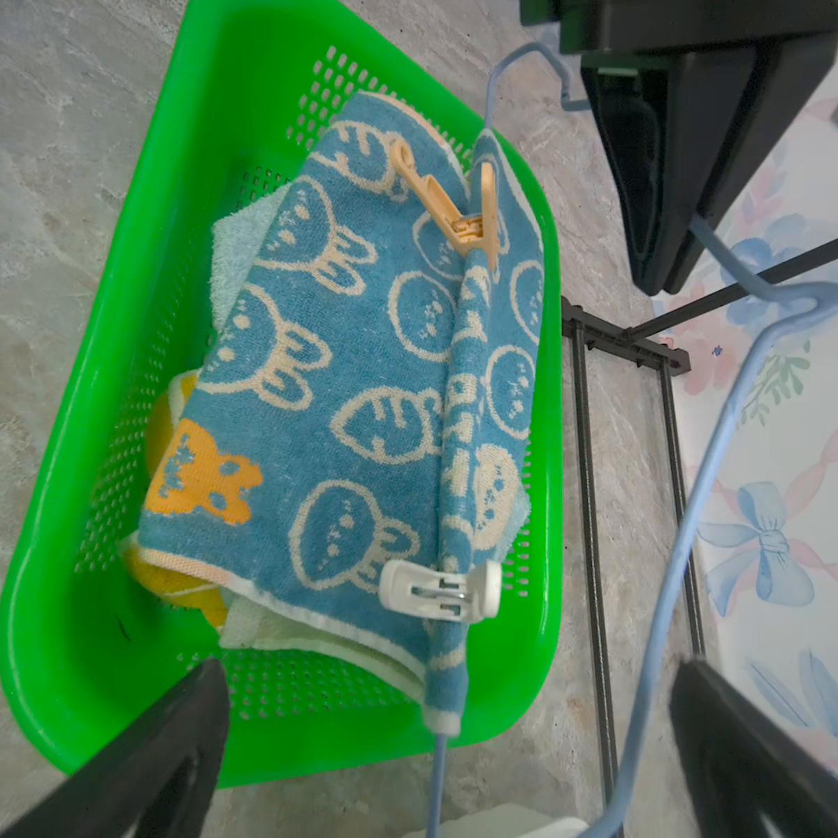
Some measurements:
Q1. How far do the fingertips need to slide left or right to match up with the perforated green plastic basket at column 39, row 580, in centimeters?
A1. left by 13.6 cm

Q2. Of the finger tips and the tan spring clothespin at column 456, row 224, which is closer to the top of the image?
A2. the tan spring clothespin at column 456, row 224

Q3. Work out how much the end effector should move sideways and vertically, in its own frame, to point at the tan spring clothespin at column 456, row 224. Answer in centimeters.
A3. left by 0.5 cm, up by 6.6 cm

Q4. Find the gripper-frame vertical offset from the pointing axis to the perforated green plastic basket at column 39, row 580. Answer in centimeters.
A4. down by 2.2 cm

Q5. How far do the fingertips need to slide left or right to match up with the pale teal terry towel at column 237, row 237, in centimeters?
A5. left by 11.9 cm

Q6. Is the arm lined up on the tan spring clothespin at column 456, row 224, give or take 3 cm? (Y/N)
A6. N

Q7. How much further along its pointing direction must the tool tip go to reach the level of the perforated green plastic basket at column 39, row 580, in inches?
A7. ~1.9 in

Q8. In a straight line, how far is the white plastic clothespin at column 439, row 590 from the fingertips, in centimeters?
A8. ~5.8 cm

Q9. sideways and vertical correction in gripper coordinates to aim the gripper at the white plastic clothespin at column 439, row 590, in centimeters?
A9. left by 0.8 cm, down by 2.6 cm

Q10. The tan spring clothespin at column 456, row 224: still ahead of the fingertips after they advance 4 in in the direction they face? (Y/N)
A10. Y

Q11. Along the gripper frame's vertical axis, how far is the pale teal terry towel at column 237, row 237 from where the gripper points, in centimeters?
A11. up by 5.7 cm

